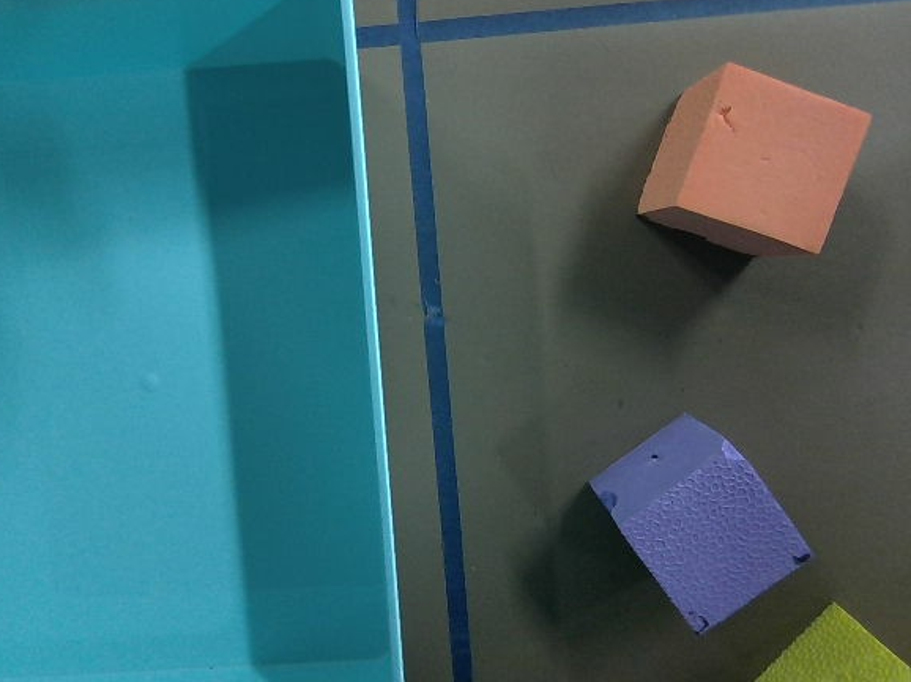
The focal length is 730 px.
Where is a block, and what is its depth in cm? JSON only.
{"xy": [755, 161], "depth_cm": 29.7}
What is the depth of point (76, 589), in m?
0.374
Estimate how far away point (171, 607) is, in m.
0.374
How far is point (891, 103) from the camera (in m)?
0.349
